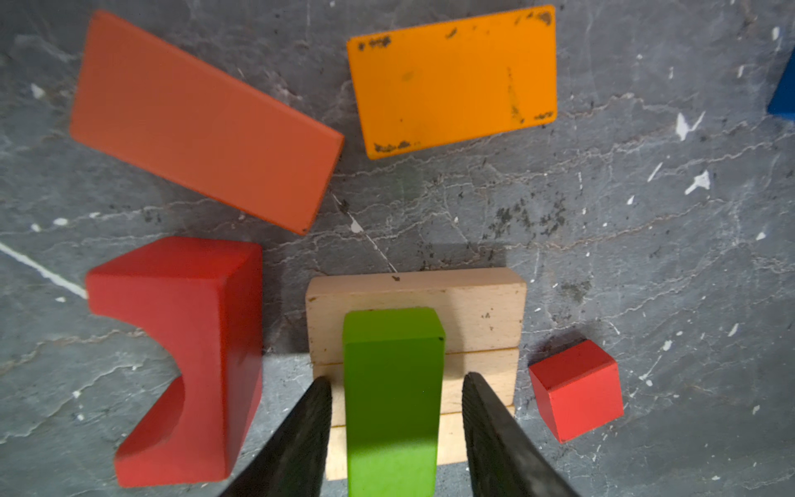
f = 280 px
Prompt: Suppose a grasp at the current spot misses the red-orange block near [575, 380]. Seen from the camera, which side of the red-orange block near [575, 380] did the empty grasp land on, right or left?
Response: Left.

Prompt: From the camera's viewpoint, should the green block near [393, 340] be moved right or left to close the sideways gap to the red-orange block near [575, 380]?
Response: Right.

